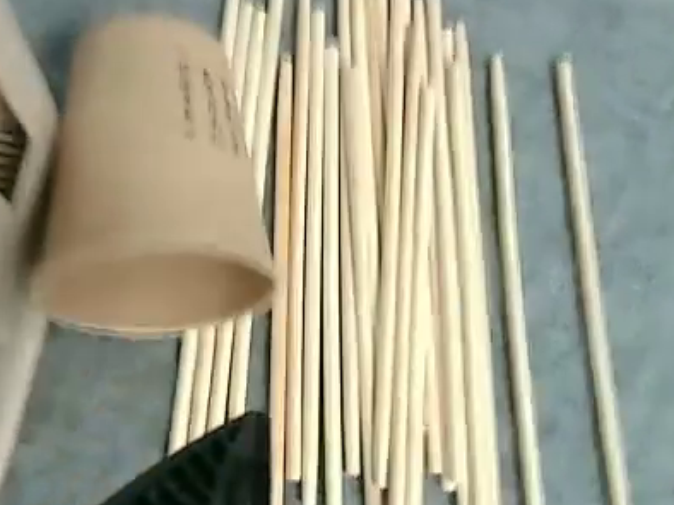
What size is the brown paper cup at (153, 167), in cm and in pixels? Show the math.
Real size ≈ 10.4 cm
Opposite edges: (153, 17), (153, 332)
Size in pixels = 332 − 17 = 315 px
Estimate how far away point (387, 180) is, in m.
0.289
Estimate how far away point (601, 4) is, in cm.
31.8
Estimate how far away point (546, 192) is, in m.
0.300
